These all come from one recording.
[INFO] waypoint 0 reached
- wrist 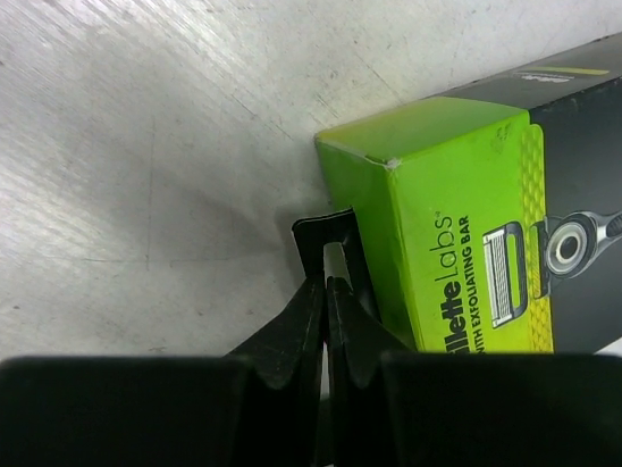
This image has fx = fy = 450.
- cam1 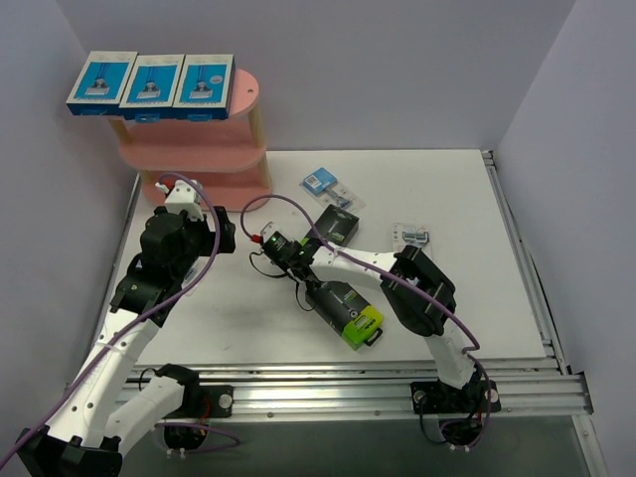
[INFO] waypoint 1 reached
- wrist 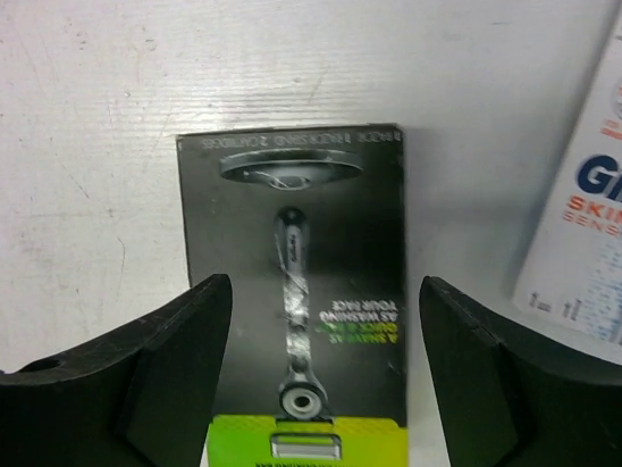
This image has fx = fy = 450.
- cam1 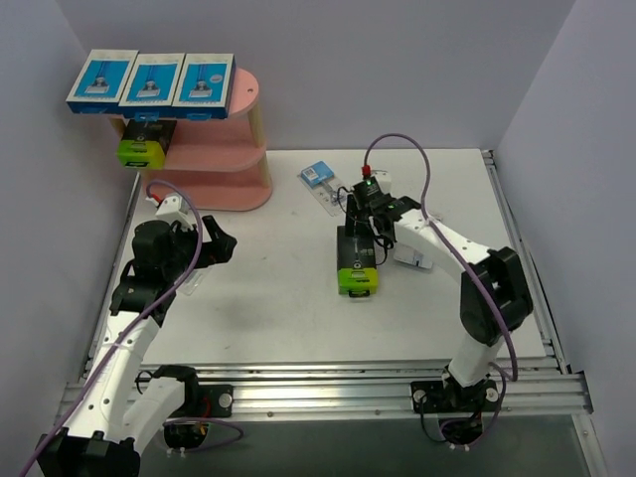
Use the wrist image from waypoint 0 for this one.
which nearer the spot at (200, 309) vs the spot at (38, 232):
the spot at (38, 232)
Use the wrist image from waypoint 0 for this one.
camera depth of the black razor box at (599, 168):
13cm
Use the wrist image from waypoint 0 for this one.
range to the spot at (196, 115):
14cm
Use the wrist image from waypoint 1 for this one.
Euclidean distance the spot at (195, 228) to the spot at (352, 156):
7cm
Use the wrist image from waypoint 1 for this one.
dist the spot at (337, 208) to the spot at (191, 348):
9cm
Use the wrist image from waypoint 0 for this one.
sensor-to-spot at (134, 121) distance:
14cm
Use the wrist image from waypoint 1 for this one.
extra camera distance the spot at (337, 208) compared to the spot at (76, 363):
11cm
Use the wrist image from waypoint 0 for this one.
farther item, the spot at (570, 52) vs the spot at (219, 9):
the spot at (570, 52)
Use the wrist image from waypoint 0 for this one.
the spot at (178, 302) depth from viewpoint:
16cm
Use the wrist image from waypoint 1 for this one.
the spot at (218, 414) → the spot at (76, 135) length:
17cm
